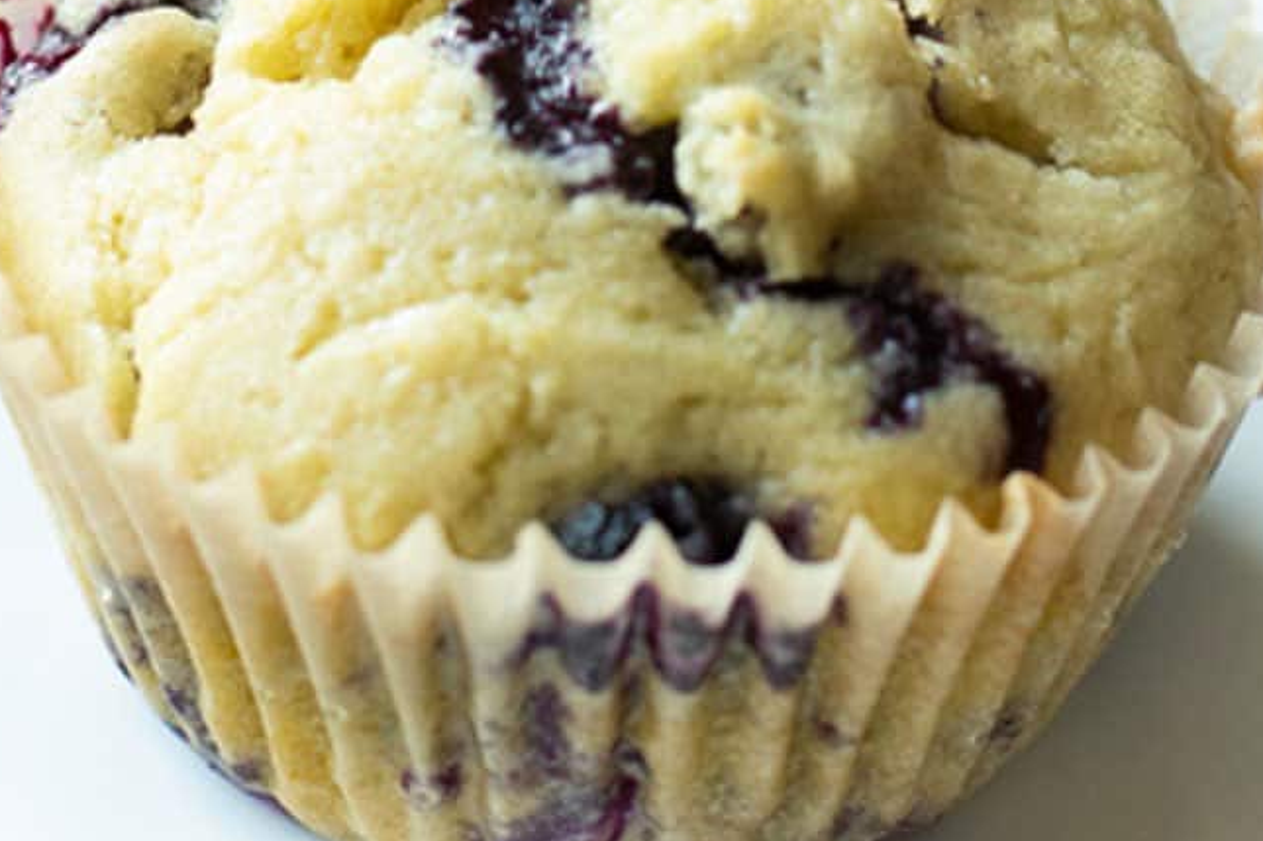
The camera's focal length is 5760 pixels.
depth at the paper cupcake liner @ 632,642: 11.7 inches.
camera-to-point 675,73 distance: 12.2 inches.
point 222,661 distance from viewpoint: 12.2 inches.
point 765,398 distance from lens: 11.9 inches.
viewer distance to point 883,463: 11.8 inches.
